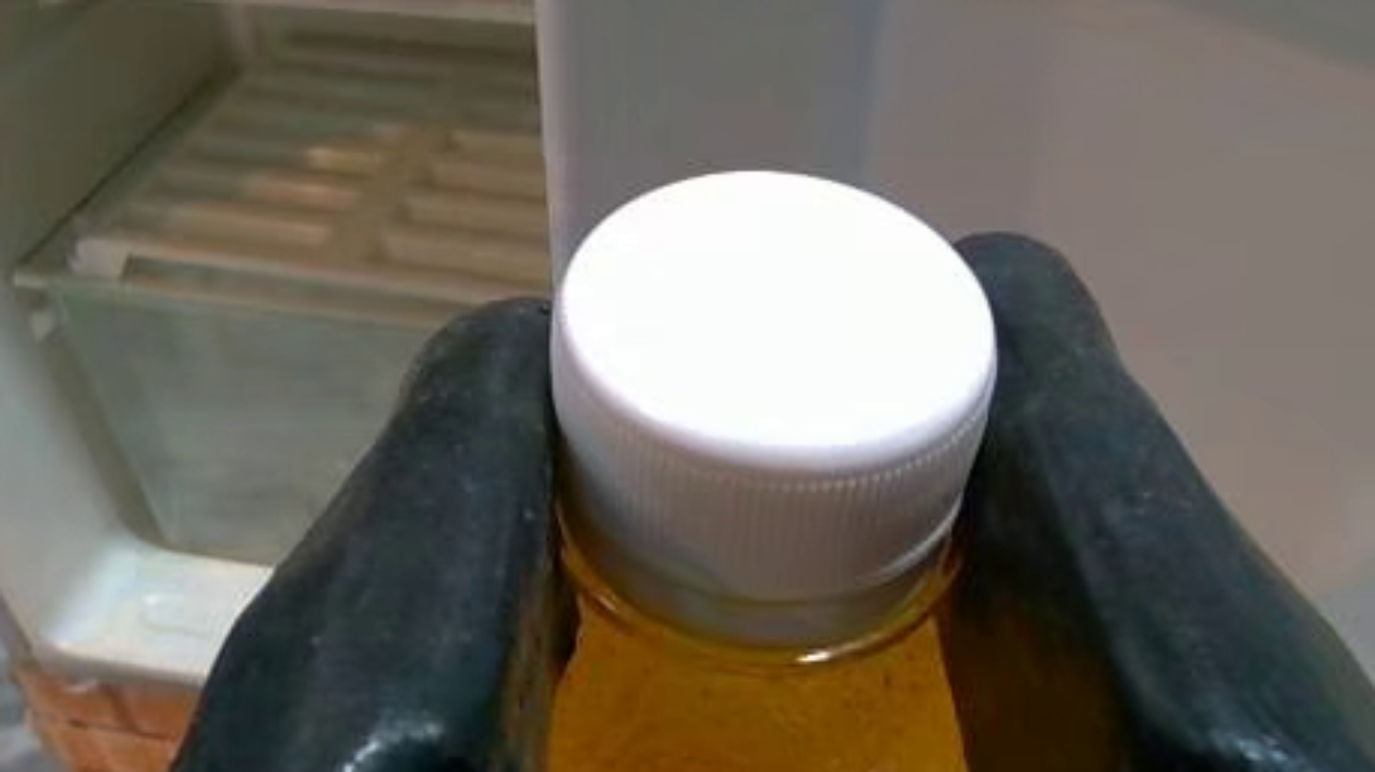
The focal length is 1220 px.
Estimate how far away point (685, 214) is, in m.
0.084
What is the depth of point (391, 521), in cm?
6.6
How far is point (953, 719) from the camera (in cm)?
8.5
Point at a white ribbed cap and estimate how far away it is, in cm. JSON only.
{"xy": [773, 346], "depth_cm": 7.3}
